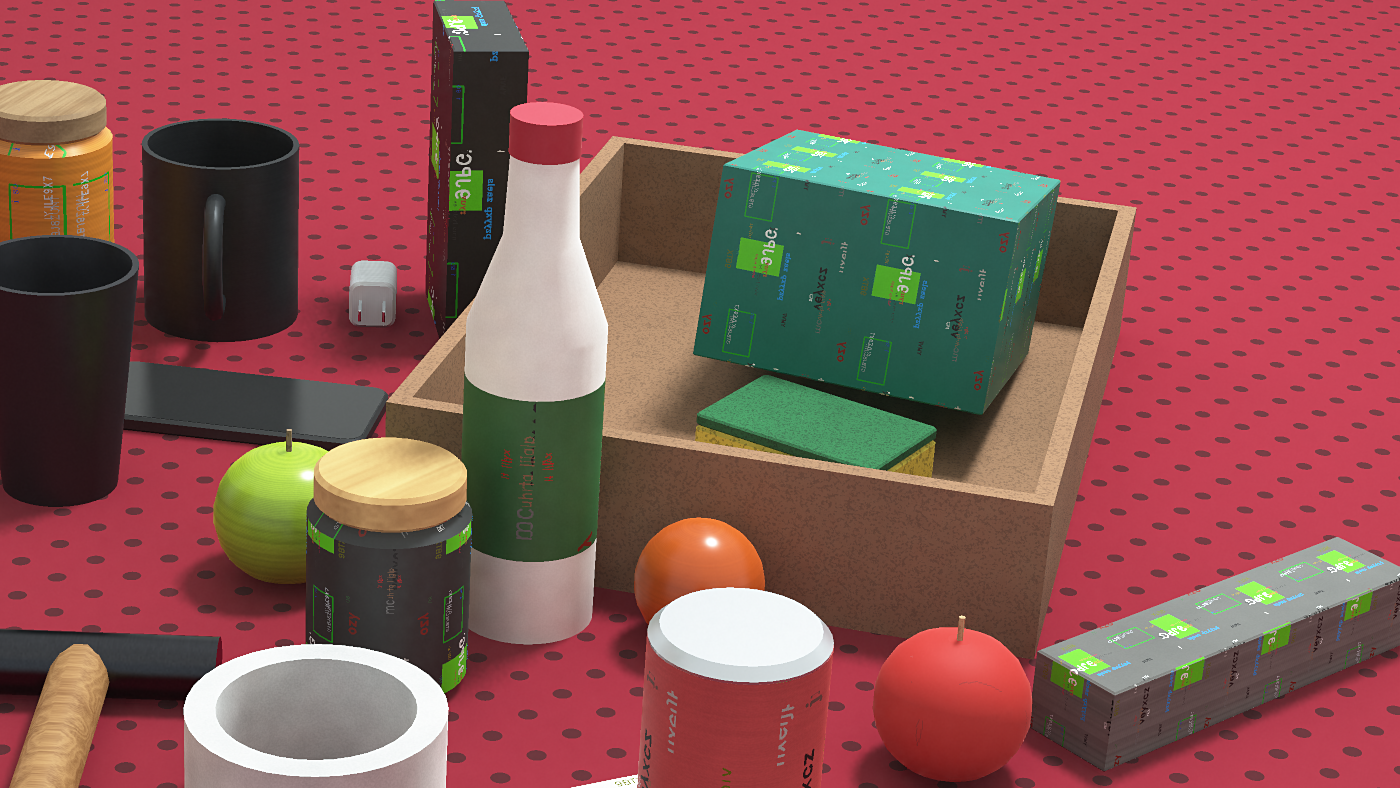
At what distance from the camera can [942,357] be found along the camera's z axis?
140.5 cm

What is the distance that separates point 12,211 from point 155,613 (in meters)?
0.276

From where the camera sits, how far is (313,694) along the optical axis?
112.5cm

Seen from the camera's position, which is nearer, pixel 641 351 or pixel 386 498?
pixel 386 498

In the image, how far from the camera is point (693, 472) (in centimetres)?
125.9

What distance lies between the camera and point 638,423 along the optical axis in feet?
4.764

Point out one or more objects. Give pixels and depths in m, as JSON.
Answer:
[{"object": "bottle", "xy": [535, 397], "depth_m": 1.193}, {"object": "charger", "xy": [373, 294], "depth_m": 1.543}]

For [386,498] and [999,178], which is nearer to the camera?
[386,498]

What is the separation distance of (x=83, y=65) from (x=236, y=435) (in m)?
0.616

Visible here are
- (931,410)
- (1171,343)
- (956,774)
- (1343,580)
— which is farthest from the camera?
(1171,343)

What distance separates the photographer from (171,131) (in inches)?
60.65

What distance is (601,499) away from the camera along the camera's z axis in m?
1.275

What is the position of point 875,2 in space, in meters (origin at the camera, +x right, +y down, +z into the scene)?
(0.135, -0.302, 2.208)

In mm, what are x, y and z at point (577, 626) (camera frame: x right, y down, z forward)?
(-53, 101, 1249)

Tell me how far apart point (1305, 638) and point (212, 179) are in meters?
0.610

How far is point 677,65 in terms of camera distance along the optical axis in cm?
202.5

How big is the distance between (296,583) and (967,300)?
0.359 metres

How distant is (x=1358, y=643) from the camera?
1.265 metres
